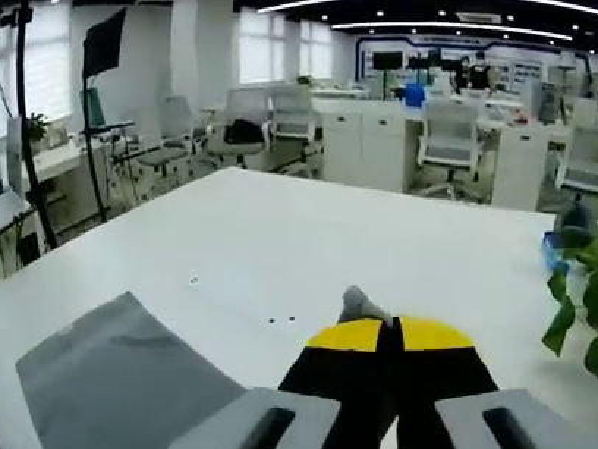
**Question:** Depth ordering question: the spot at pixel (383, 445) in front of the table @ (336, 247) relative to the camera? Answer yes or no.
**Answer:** yes

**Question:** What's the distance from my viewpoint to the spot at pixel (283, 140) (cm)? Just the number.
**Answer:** 302.7

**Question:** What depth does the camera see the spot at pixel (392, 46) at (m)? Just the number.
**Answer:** 4.545

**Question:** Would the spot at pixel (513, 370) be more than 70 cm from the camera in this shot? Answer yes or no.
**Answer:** no

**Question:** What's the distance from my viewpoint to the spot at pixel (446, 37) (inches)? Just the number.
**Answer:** 160.7

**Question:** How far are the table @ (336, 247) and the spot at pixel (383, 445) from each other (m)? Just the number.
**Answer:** 0.457

